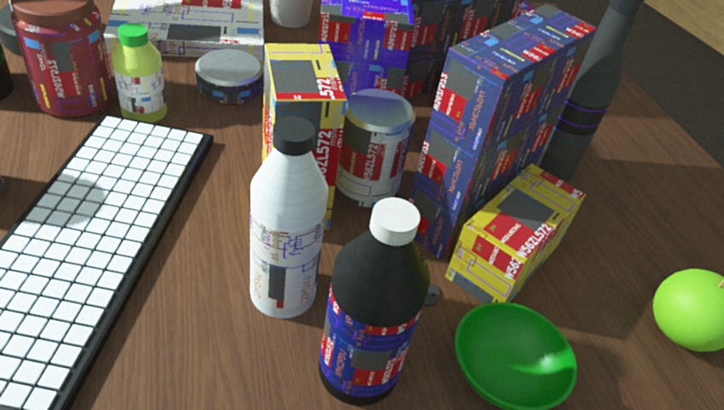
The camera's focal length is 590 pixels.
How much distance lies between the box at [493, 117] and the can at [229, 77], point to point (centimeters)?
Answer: 37.8cm
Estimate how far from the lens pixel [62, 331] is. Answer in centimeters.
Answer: 46.9cm
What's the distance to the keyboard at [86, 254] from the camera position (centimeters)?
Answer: 52.7cm
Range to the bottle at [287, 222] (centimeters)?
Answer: 44.0cm
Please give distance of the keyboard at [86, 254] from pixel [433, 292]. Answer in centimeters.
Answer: 32.1cm
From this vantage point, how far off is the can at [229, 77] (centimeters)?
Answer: 72.6cm
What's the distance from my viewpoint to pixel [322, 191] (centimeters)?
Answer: 44.7cm
